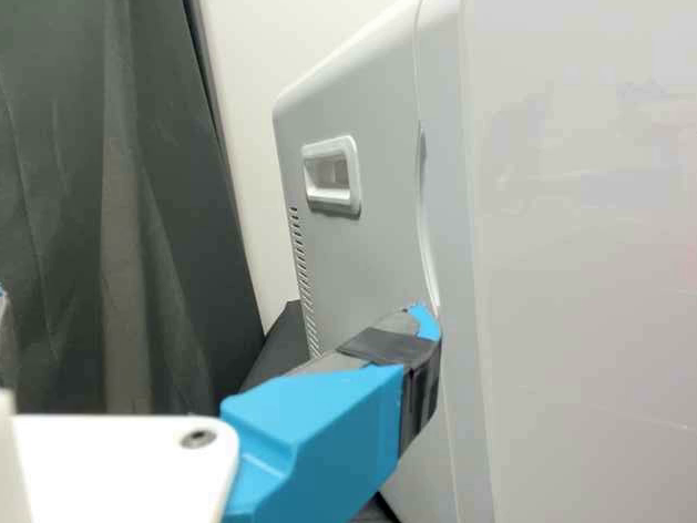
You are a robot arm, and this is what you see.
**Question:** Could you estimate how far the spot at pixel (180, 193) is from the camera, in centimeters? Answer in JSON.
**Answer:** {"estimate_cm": 84.9}

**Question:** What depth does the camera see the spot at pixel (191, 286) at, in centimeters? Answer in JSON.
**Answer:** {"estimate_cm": 87.0}

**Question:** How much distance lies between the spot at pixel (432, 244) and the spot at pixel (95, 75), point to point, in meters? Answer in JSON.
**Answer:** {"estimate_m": 0.675}

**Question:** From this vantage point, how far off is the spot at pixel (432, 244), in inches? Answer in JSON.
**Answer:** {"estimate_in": 9.4}

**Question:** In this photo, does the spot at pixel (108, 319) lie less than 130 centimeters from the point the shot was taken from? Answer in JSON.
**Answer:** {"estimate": true}

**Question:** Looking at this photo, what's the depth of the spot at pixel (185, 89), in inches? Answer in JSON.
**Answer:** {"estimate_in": 34.2}

